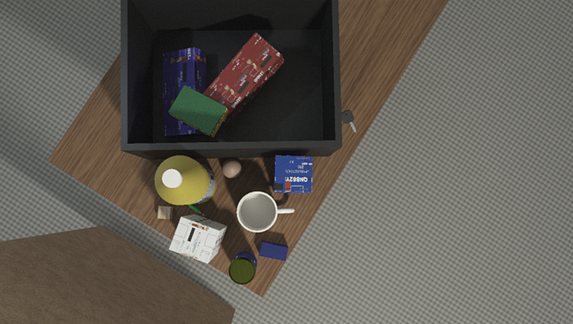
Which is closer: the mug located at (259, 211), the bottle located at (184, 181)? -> the bottle
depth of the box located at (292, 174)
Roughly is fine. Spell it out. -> three feet
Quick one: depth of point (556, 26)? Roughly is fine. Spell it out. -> seven feet
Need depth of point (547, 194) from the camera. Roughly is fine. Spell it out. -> seven feet
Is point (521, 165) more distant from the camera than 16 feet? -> no
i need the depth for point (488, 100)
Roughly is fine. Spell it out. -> seven feet
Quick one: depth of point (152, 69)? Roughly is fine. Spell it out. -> four feet
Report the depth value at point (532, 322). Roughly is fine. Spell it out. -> seven feet
